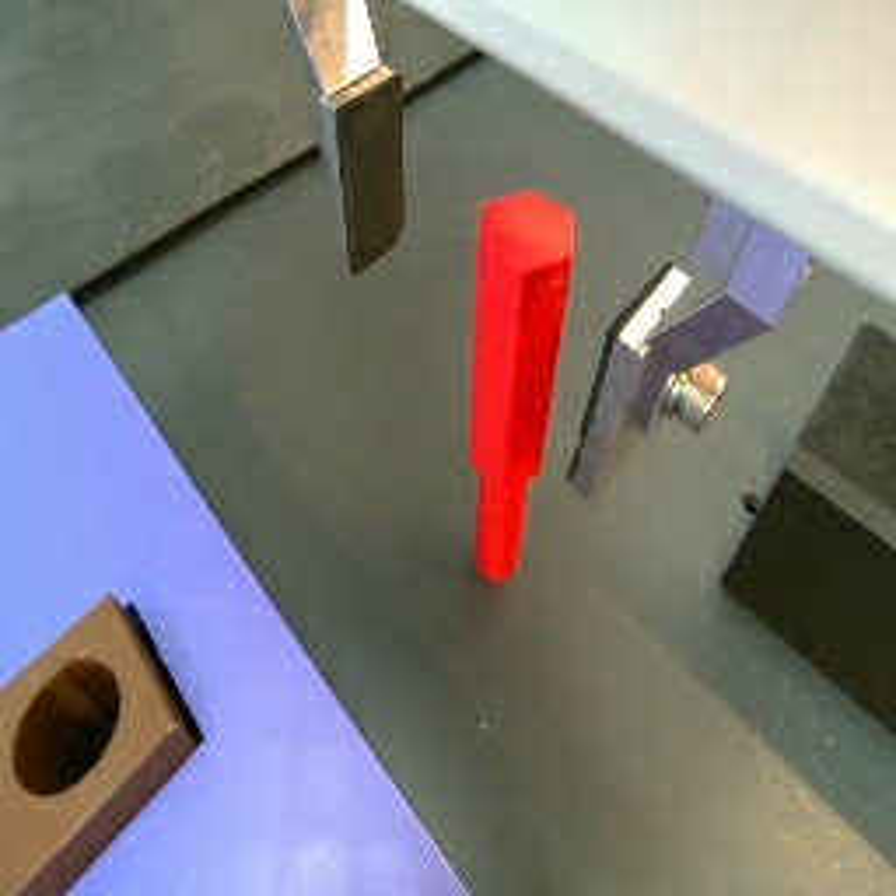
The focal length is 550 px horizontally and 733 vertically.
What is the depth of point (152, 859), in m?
0.10
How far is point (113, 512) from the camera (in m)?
0.14
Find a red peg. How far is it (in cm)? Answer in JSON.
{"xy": [523, 267], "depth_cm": 10.9}
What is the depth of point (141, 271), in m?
0.27
